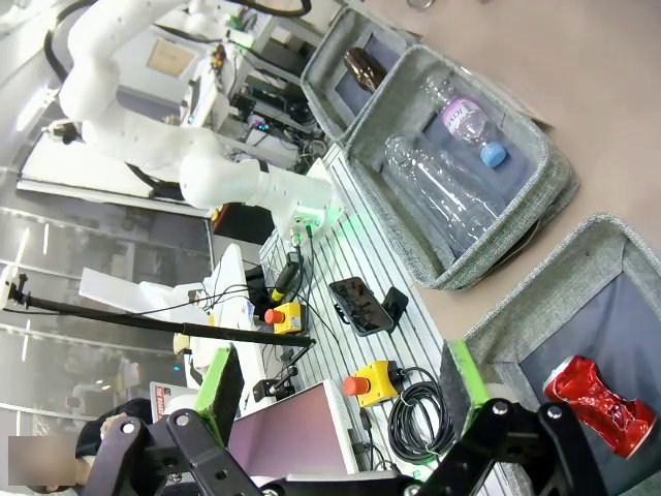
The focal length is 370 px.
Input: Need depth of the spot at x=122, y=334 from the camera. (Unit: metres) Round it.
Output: It's 2.55 m away.
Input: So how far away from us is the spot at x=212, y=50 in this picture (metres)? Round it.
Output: The camera is 2.35 m from the spot at x=212, y=50.
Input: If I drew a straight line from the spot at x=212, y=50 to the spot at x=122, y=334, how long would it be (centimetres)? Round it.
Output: That's roughly 223 cm.
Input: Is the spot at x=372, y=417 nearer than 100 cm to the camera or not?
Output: Yes
